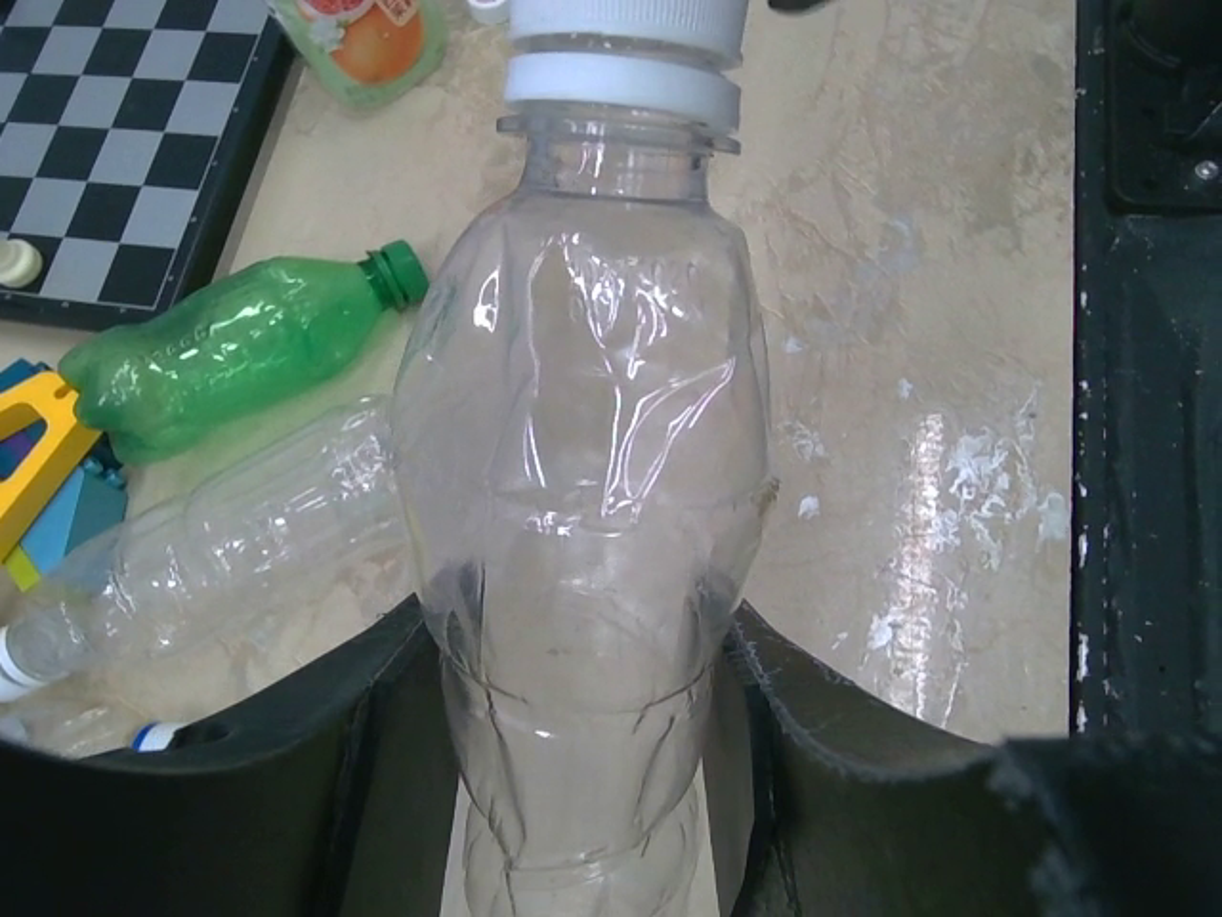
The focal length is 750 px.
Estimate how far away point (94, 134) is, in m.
0.416
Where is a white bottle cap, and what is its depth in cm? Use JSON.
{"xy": [20, 256], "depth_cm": 38.5}
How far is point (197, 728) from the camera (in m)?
0.076
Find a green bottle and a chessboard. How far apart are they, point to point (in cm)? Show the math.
Green bottle: pixel (273, 329), depth ≈ 32.9 cm
Chessboard: pixel (138, 104), depth ≈ 41.9 cm
Offset in the image plane ≈ 18.9 cm
Depth offset = 41.9 − 32.9 = 9.0 cm
Distance = √(offset in the image plane² + depth offset²) = √(18.9² + 9.0²) = 20.9 cm
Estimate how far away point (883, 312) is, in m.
0.344
